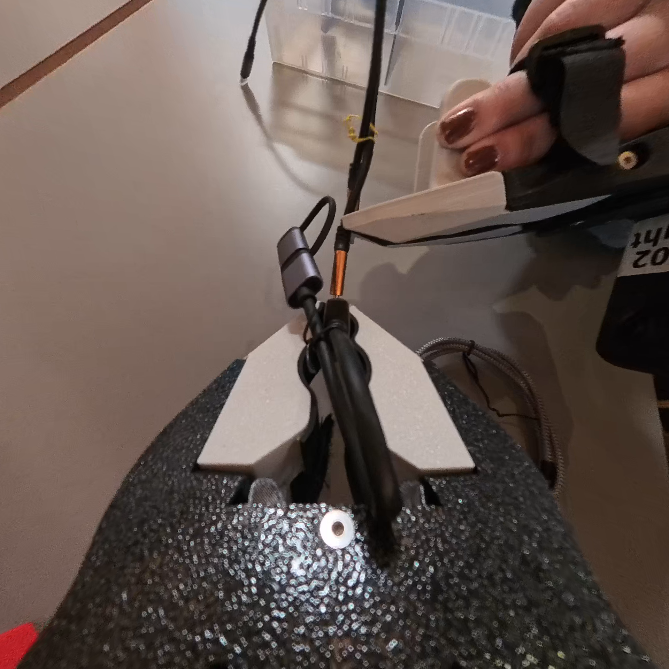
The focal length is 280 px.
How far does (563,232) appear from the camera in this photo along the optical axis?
25.6 cm

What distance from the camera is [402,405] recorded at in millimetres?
79

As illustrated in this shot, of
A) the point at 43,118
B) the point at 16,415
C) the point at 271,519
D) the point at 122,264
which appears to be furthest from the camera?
the point at 43,118

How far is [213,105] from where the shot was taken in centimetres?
28.2

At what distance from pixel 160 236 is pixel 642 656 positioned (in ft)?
0.910

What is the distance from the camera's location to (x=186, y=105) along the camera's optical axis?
27.9cm

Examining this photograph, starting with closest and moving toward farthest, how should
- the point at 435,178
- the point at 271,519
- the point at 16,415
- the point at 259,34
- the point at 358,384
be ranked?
the point at 271,519 < the point at 358,384 < the point at 435,178 < the point at 16,415 < the point at 259,34

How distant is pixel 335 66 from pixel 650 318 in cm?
36.3

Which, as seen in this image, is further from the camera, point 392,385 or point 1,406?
point 1,406

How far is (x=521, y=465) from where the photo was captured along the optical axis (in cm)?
6.4

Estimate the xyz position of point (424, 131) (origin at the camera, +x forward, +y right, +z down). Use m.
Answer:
(0.143, 0.046, -0.103)

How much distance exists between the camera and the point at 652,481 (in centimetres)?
17.5

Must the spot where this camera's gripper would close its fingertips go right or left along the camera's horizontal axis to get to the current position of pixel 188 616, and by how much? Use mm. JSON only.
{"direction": "left", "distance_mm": 21}

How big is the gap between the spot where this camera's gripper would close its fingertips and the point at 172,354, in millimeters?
112

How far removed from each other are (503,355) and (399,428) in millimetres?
158

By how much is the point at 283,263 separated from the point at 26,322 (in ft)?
0.613

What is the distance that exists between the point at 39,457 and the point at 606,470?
33.1cm

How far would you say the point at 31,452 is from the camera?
5.97 inches

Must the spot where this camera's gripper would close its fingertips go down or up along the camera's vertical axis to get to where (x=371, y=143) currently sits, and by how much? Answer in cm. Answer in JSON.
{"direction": "up", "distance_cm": 7.4}

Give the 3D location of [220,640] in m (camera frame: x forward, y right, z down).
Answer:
(0.038, -0.016, 0.042)

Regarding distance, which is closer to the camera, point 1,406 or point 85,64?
point 1,406

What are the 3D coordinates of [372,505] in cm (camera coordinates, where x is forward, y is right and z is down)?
(5.8, 0.8, 3.5)

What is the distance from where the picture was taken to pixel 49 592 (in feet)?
0.428

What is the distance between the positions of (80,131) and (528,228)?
0.367m

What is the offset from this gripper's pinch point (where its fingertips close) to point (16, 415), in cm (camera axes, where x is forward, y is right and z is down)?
(0.6, -17.9, 6.1)

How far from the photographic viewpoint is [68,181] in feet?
0.746

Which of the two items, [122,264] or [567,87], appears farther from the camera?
[122,264]
